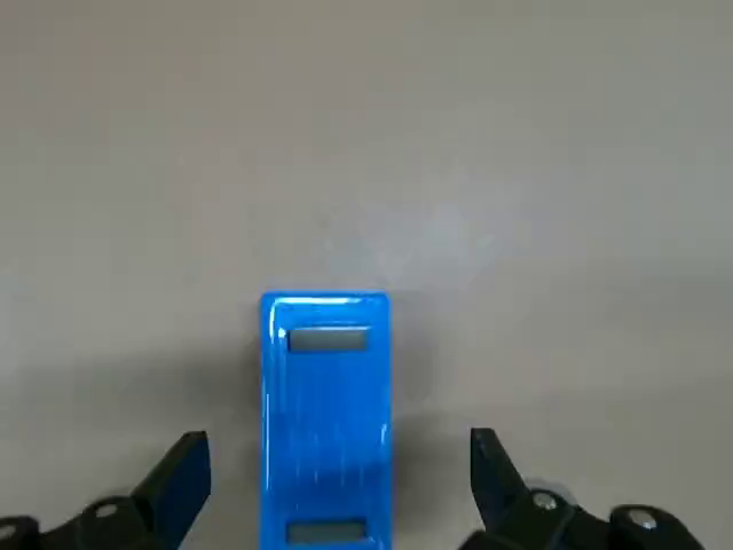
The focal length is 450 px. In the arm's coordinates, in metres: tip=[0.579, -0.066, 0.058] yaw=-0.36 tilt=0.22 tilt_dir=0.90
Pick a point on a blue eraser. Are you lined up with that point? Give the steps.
Blue eraser: pixel (326, 425)
Where the gripper would land: (343, 423)
Offset right in the image ≈ -0.007 m
Offset up in the image ≈ -0.002 m
Image right, in the arm's axes = (cos(yaw), sin(yaw)) = (cos(-0.36), sin(-0.36)) = (0.936, -0.352)
Image up, in the arm's axes = (-sin(yaw), cos(yaw)) = (0.352, 0.936)
Move = offset right · image right + offset up · image up = -0.007 · (0.936, -0.352) + (-0.002) · (0.352, 0.936) = (-0.007, 0.001) m
Goal = tip + move = (0.579, -0.066) + (-0.007, 0.001) = (0.572, -0.065) m
Distance to move = √((-0.007)² + 0.001²) = 0.007 m
Lined up (within 0.02 m)? 0.007 < 0.02, so yes
